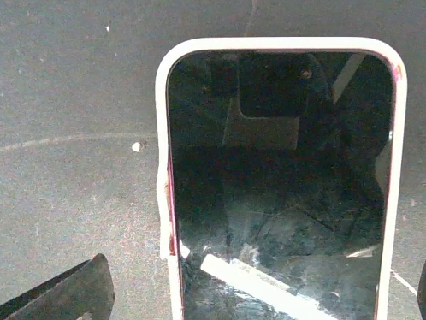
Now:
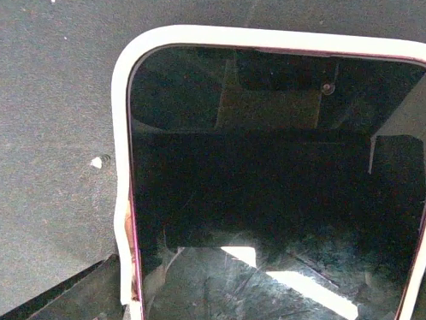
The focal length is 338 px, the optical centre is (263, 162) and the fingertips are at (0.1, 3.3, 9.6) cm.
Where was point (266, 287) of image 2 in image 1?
[274, 235]
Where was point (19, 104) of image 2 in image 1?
[79, 105]
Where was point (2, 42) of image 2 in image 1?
[70, 60]
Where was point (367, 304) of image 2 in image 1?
[356, 244]
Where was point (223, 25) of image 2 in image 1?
[228, 37]
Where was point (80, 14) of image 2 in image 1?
[127, 37]
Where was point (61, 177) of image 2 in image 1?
[108, 160]
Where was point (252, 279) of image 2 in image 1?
[263, 228]
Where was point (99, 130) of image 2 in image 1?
[138, 122]
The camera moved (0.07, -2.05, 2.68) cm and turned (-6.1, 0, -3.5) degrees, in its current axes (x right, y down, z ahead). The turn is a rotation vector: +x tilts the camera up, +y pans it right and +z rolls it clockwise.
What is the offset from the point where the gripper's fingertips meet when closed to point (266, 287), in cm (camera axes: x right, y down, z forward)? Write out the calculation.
Match in image 1: (274, 235)
Lens distortion: small
With the camera's turn undone = (274, 235) rotated by (6.1, 0, 3.5) degrees = (270, 199)
Shift in y = 199 - 287 = -88 px
Pixels from centre = 199 - 162 = 37 px
Depth = (focal length * move down - pixels from centre * move ahead) / shift = (338 * (-2.05) - 37 * 2.68) / (-88) = (-692.9 - 99.16) / (-88) = -792.06 / (-88) = 9.0 cm
Right of the camera = (x - centre x) * depth / focal length = (266 - 263) * 9.0 / 338 = 0.1 cm
Down from the camera = (y - centre y) * depth / focal length = (287 - 162) * 9.0 / 338 = 3.3 cm
From the fingertips = (right, down, depth) - fingertips = (0.1, 3.3, 9.0) - (0.1, 3.3, 9.6) = (0.0, 0.0, -0.6) cm
Between the fingers? yes
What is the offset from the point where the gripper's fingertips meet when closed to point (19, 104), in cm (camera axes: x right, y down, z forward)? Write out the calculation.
Match in image 1: (79, 105)
Lens distortion: small
With the camera's turn undone = (79, 105) rotated by (6.1, 0, 3.5) degrees = (79, 56)
Shift in x = 79 - 19 = 60 px
Pixels from centre = 79 - 263 = -184 px
Depth = (focal length * move right - pixels from centre * move ahead) / shift = (338 * 0.07 - (-184) * 2.68) / 60 = (23.66 - (-493.12)) / 60 = 516.78 / 60 = 8.6 cm
Right of the camera = (x - centre x) * depth / focal length = (19 - 263) * 8.6 / 338 = -6.2 cm
Down from the camera = (y - centre y) * depth / focal length = (104 - 162) * 8.6 / 338 = -1.5 cm
From the fingertips = (right, down, depth) - fingertips = (-6.2, -1.5, 8.6) - (0.1, 3.3, 9.6) = (-6.3, -4.8, -1.0) cm
Between the fingers? no
